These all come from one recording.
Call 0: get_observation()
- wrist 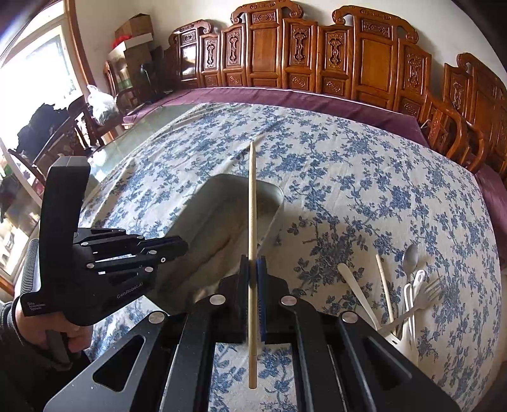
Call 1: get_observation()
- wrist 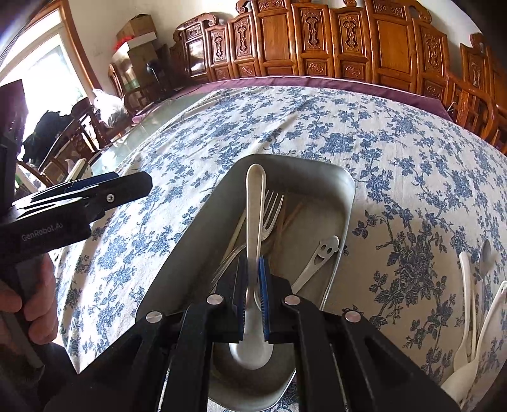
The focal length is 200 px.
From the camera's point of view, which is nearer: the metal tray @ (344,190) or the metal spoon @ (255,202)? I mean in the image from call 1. The metal spoon, it seems.
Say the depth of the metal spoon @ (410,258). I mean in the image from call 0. About 20.8 cm.
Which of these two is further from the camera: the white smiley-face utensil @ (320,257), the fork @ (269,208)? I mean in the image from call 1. The fork, it's more distant.
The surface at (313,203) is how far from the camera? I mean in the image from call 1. Close to 20.7 cm.
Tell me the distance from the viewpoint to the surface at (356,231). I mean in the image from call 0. Close to 26.2 cm.
